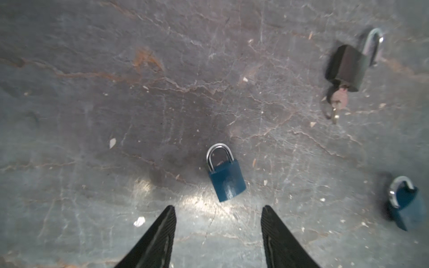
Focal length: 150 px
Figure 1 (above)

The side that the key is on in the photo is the right.
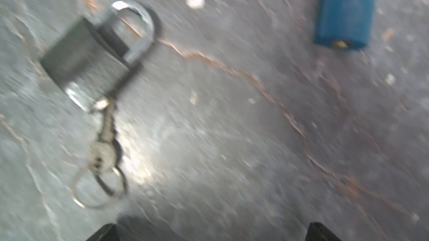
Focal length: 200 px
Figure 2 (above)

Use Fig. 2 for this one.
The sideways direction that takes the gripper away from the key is right.
